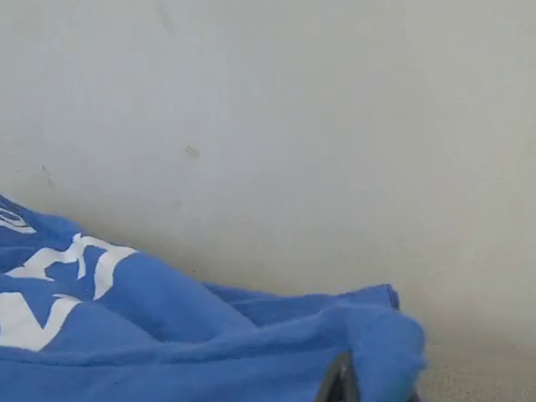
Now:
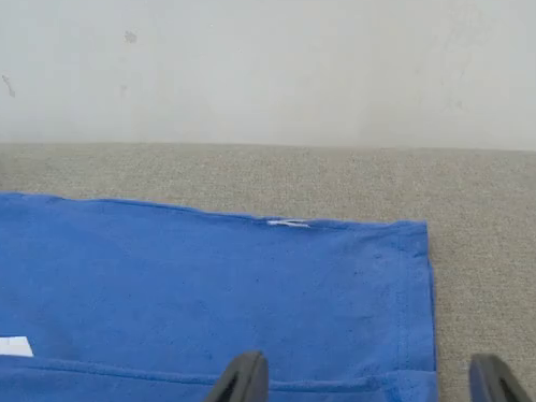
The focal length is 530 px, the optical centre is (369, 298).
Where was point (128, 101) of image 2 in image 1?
[178, 216]
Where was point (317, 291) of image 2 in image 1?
out of view
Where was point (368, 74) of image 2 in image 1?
[483, 242]
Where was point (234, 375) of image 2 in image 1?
on the gripper
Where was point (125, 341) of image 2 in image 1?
out of view
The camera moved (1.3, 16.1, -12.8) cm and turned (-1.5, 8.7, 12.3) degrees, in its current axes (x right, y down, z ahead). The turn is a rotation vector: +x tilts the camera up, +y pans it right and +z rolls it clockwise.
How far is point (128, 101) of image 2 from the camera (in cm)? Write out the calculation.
Match in image 1: (178, 216)
Lens distortion: small
Corrected for the turn = (178, 216) rotated by (1.5, -8.7, -12.3) degrees = (65, 250)
Parallax in y = 250 - 101 = 149 px
Pixels from centre = 250 - 298 = -48 px
Depth = (focal length × move down - pixels from centre × move ahead) / parallax = (530 × 16.1 - (-48) × (-12.8)) / 149 = (8533 - 614.4) / 149 = 7918.6 / 149 = 53.1 cm
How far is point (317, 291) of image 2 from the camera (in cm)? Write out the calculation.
Match in image 1: out of view, so can't triangulate
Estimated depth ≈ 29.0 cm
